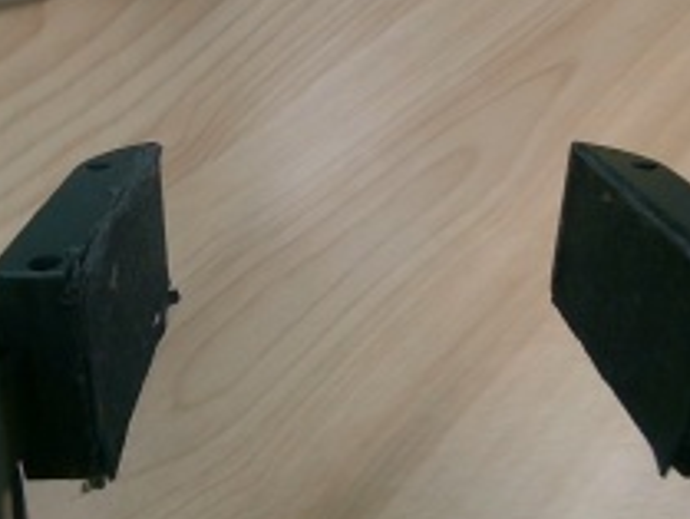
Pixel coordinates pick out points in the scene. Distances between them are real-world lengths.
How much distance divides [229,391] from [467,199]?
0.080 metres

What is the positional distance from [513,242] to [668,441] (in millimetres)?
105

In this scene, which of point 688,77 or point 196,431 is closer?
point 196,431

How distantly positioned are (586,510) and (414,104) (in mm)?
115

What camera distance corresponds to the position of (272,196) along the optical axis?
18.7 centimetres

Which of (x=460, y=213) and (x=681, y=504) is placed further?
(x=460, y=213)

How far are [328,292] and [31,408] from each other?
10.2cm

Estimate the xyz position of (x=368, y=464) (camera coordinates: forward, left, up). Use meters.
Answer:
(0.156, -0.005, -0.044)

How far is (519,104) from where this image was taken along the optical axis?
210mm

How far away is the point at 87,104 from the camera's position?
197mm

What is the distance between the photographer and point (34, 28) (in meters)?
0.209

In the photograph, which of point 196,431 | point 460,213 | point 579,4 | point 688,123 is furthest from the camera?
point 579,4

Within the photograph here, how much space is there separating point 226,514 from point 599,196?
0.320ft

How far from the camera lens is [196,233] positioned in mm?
180

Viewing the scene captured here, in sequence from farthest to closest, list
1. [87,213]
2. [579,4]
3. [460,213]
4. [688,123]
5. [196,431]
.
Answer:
[579,4] → [688,123] → [460,213] → [196,431] → [87,213]

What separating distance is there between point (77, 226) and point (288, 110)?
127 millimetres

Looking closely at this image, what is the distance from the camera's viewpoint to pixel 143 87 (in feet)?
0.662

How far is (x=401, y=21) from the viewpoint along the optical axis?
223 mm

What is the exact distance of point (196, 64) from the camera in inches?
8.17

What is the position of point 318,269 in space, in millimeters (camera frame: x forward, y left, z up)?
(178, 7, -2)

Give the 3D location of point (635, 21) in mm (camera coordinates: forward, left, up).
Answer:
(232, -94, 77)

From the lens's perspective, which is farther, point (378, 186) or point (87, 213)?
point (378, 186)

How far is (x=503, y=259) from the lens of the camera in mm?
184
